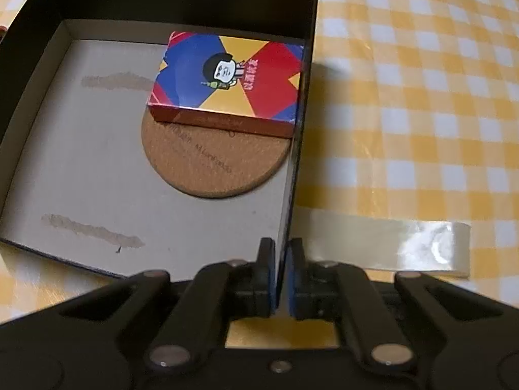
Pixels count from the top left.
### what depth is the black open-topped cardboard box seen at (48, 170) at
Maybe 20.3 cm.

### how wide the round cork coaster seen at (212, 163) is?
My estimate is 3.8 cm.

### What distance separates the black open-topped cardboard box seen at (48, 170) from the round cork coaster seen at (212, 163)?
Estimated: 10.8 cm.

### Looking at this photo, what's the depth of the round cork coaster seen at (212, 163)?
20.2 cm from the camera.

